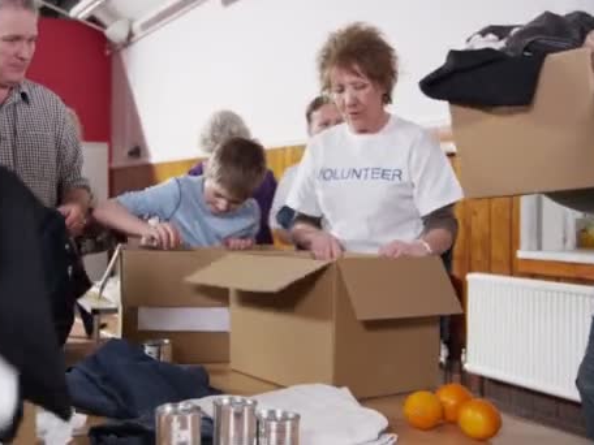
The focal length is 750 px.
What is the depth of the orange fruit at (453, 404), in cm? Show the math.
Endpoints: (467, 389), (445, 420)
True size ≈ 6.1 cm
Size in the image = √((467 - 445)² + (420 - 389)²) = 38 px
Distance = focal length × true size / size in the image = 750 × 6.1 / 38 = 120.4 cm
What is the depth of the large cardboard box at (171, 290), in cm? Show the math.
Endpoints: (178, 249), (178, 362)
True size ≈ 25.2 cm
Size in the image = 362 - 249 = 113 px
Distance = focal length × true size / size in the image = 750 × 25.2 / 113 = 167.3 cm
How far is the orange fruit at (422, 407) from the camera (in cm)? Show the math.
Endpoints: (402, 410), (443, 410)
True size ≈ 6.4 cm
Size in the image = 443 - 402 = 41 px
Distance = focal length × true size / size in the image = 750 × 6.4 / 41 = 117.1 cm
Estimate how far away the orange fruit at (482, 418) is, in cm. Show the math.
Endpoints: (456, 419), (501, 419)
True size ≈ 6.8 cm
Size in the image = 501 - 456 = 45 px
Distance = focal length × true size / size in the image = 750 × 6.8 / 45 = 113.3 cm
